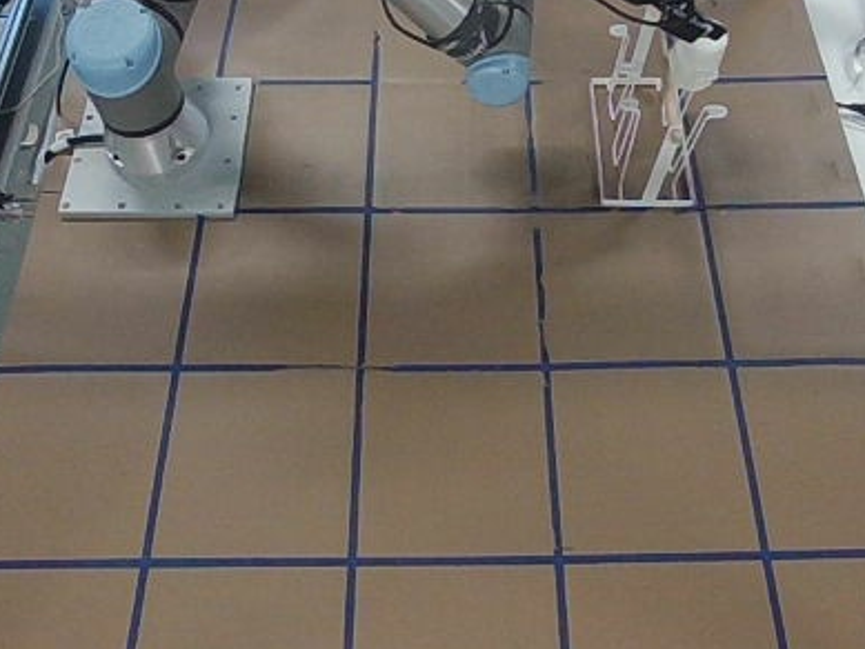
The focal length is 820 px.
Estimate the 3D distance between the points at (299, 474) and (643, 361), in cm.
45.7
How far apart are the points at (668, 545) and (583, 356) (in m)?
0.246
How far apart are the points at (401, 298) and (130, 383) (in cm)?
36.6
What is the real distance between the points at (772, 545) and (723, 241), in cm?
40.8
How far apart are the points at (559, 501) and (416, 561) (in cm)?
18.1
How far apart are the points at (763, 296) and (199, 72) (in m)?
0.911
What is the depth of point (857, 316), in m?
1.087
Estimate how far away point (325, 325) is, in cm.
109.0
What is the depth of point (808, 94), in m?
1.272
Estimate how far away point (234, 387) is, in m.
1.052
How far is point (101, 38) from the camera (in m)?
1.028
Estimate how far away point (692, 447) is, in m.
1.005
